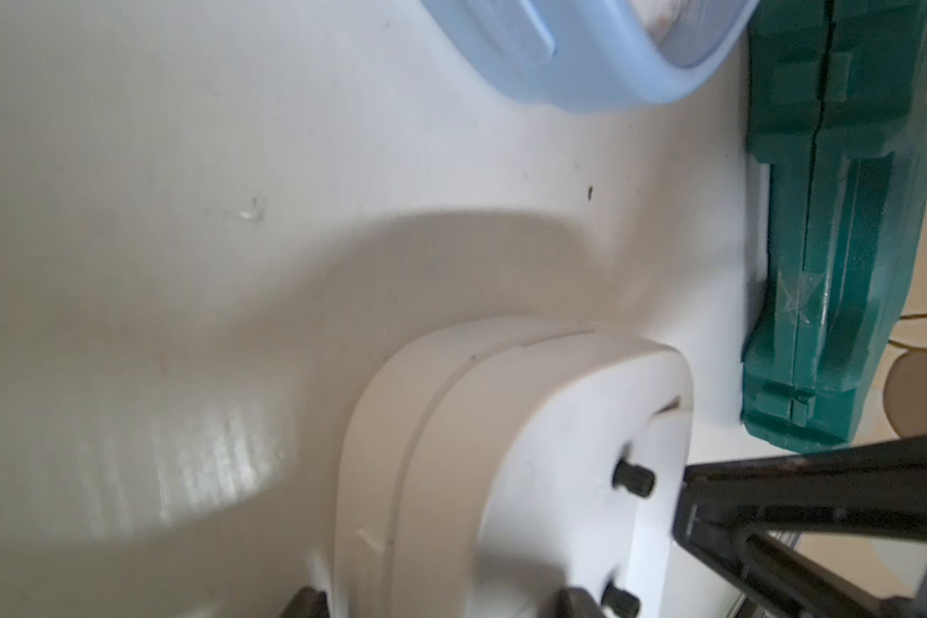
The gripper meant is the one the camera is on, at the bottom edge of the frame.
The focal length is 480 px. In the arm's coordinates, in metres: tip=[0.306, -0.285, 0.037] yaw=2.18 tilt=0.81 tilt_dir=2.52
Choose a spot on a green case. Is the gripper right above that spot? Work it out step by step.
Green case: pixel (856, 27)
Going straight down, the gripper lands at: (442, 614)
Gap right in the image: about 0.190 m
Gap up in the image: about 0.138 m
Image right, in the arm's axes = (cos(yaw), sin(yaw)) = (cos(2.18), sin(2.18)) = (-0.572, 0.820)
Image up, in the arm's axes = (-sin(yaw), cos(yaw)) = (-0.820, -0.572)
Move = gap right * image right + gap up * image up = 0.190 * (-0.572, 0.820) + 0.138 * (-0.820, -0.572) = (-0.222, 0.077) m
Target = tip + move = (0.306, -0.285) + (-0.222, 0.077) = (0.084, -0.208) m
Length of the move = sqrt((-0.222)^2 + 0.077^2) = 0.235 m
Lined up (within 0.02 m)? 0.235 >= 0.02, so no
